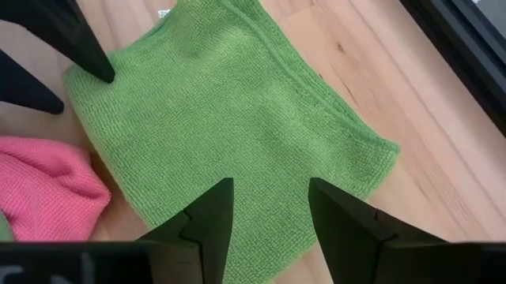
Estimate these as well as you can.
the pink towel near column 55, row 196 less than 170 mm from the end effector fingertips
Yes
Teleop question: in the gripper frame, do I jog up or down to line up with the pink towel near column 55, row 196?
Down
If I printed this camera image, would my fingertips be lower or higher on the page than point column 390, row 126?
Lower
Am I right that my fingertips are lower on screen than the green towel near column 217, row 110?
Yes
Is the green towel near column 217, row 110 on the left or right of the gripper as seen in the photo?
Left
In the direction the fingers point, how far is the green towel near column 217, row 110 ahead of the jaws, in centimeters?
Around 9.4 cm
